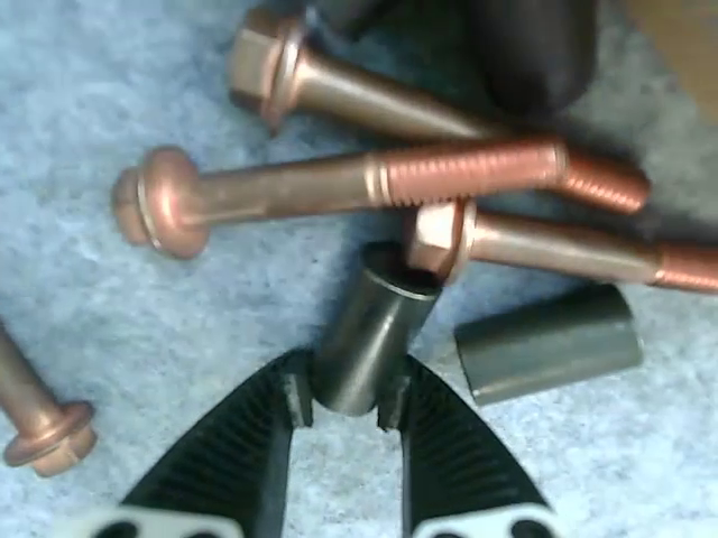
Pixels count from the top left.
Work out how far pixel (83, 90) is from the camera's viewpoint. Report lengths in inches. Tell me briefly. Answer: The distance from the camera to pixel (83, 90) is 3.6 inches.
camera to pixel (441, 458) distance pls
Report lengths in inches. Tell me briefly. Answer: The distance from the camera to pixel (441, 458) is 3.5 inches.
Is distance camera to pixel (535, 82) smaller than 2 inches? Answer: nope
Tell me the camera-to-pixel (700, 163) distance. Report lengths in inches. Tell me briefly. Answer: In this image, the depth of pixel (700, 163) is roughly 3.7 inches.
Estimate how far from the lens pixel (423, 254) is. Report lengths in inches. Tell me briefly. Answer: In camera coordinates, pixel (423, 254) has a depth of 3.6 inches.
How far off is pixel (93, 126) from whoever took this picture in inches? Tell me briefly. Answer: The distance between the lens and pixel (93, 126) is 3.8 inches.
